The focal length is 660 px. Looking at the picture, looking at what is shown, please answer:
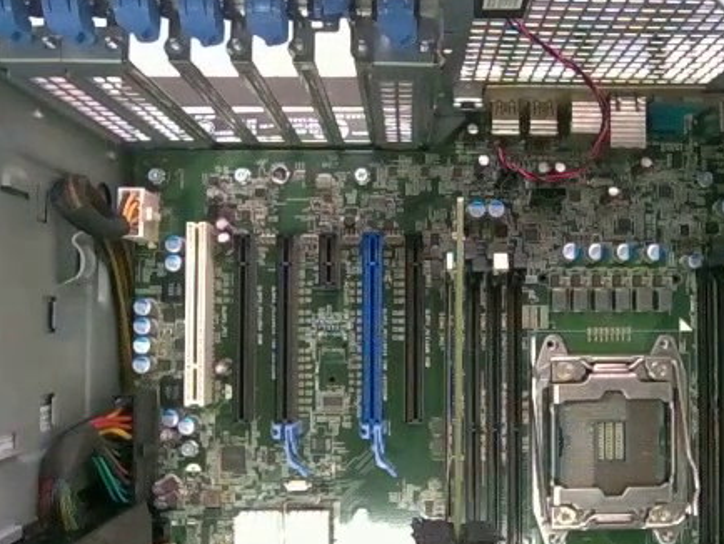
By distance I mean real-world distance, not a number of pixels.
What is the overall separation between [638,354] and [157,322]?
9.23 inches

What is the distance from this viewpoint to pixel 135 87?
0.823 feet

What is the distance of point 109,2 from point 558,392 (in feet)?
0.793

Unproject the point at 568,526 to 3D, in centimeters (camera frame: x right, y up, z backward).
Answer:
(9.9, -12.2, -30.3)

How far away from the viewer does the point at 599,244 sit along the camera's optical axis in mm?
308

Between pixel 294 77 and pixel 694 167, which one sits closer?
pixel 294 77

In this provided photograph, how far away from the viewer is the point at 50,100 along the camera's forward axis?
0.262 m

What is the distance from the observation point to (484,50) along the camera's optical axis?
0.255 meters

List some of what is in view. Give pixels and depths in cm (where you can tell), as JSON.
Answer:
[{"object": "ram", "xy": [459, 356]}, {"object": "CPU socket", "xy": [614, 429], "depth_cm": 30.7}]

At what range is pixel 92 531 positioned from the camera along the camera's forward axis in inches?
9.84

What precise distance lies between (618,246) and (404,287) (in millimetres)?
107

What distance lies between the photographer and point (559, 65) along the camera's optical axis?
26.8 centimetres

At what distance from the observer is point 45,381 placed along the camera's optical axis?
0.877ft

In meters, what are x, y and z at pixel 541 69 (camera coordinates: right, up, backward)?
(0.075, 0.085, -0.273)

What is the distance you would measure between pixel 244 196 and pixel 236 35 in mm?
117

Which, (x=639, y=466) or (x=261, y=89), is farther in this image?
(x=639, y=466)

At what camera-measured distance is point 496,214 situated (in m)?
0.312
